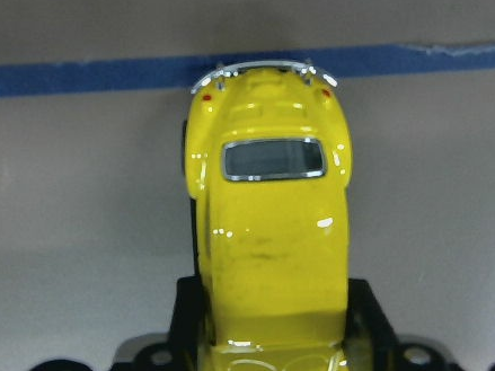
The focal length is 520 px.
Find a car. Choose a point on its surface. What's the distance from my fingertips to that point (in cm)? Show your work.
Where the fingertips would meet: at (271, 310), depth ≈ 16.0 cm
Car: at (268, 157), depth ≈ 13.1 cm
Forward = object depth − fingertip depth = 13.1 − 16.0 = -2.9 cm
Right of the fingertips ≈ -0.3 cm
Down from the fingertips ≈ -4.9 cm
Total distance = √(forward² + right² + down²) = √((-2.9)² + (-0.3)² + (-4.9)²) = 5.7 cm
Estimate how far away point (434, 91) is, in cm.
16.8
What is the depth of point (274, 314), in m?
0.133
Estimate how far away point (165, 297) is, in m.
0.198
